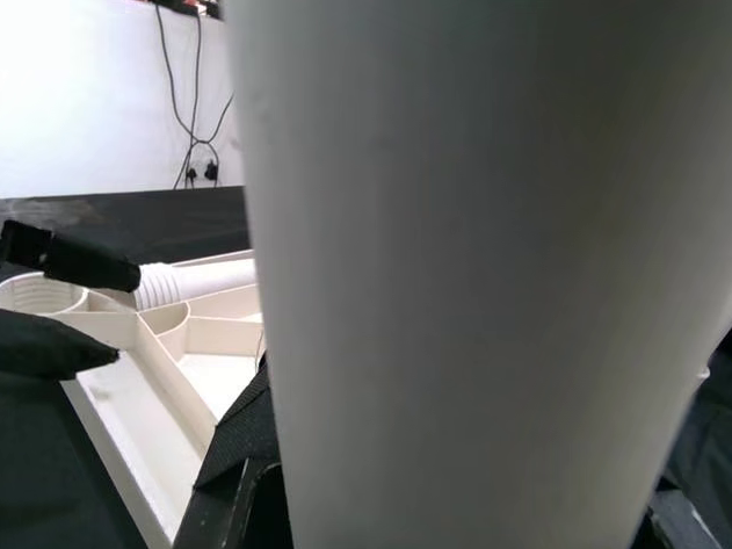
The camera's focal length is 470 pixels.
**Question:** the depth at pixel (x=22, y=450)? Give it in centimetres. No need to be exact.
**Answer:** 25cm

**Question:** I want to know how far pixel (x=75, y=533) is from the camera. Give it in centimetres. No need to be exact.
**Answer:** 22cm

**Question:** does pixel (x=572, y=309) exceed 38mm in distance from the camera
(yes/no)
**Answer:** yes

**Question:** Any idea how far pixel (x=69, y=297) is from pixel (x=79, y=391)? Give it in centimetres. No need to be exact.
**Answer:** 9cm

